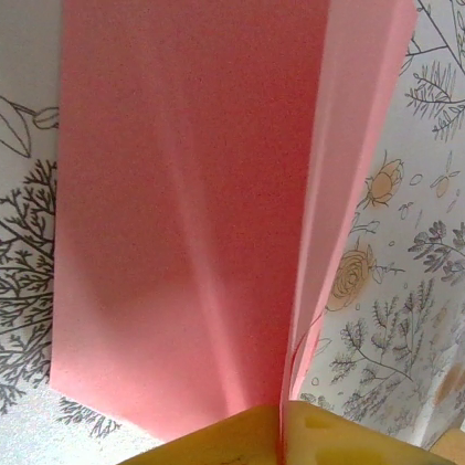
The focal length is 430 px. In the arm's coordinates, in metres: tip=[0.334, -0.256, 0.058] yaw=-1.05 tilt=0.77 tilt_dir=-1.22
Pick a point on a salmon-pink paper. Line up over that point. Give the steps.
Salmon-pink paper: at (190, 104)
Going straight down, the gripper lands at: (195, 349)
Error right in the image: about 0.009 m
Error up in the image: about 0.060 m
Image right, in the arm's axes = (cos(yaw), sin(yaw)) = (cos(-1.05), sin(-1.05)) = (0.498, -0.867)
Image up, in the arm's axes = (-sin(yaw), cos(yaw)) = (0.867, 0.498)
Move = error right * image right + error up * image up = 0.009 * (0.498, -0.867) + 0.060 * (0.867, 0.498) = (0.057, 0.022) m
New position = tip + move = (0.334, -0.256) + (0.057, 0.022) = (0.391, -0.234) m
Distance to move = sqrt(0.057^2 + 0.022^2) = 0.061 m
Already lined up (within 0.02 m)? 0.061 >= 0.02, so no
